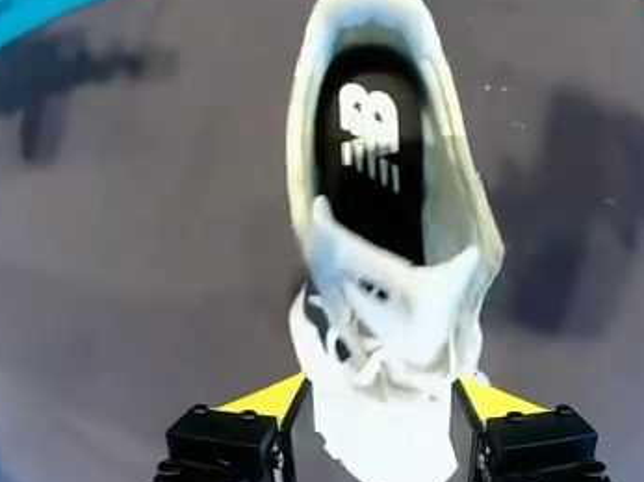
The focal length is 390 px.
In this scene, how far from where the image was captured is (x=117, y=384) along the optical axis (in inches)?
10.80

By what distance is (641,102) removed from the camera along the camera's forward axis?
0.701ft

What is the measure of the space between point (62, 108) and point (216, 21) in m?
0.148

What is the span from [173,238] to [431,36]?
0.673 ft

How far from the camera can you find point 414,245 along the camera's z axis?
208 mm

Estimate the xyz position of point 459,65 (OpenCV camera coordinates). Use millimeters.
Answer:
(87, -117, 228)

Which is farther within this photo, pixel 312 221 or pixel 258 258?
pixel 258 258

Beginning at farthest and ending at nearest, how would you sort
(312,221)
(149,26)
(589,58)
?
(149,26) > (589,58) > (312,221)

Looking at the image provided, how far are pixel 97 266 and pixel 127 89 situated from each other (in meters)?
0.132

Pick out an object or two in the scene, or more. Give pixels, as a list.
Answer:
- raised tongue (405,291)

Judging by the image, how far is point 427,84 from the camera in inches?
5.90

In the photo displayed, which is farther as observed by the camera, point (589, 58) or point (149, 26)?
point (149, 26)

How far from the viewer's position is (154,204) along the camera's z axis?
10.08 inches

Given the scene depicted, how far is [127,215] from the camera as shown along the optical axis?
259mm

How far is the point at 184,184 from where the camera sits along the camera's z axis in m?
0.253

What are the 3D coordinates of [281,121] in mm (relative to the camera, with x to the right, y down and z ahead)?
(-28, -76, 242)

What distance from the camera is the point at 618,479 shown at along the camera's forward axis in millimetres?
240

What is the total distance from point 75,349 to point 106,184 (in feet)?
0.466
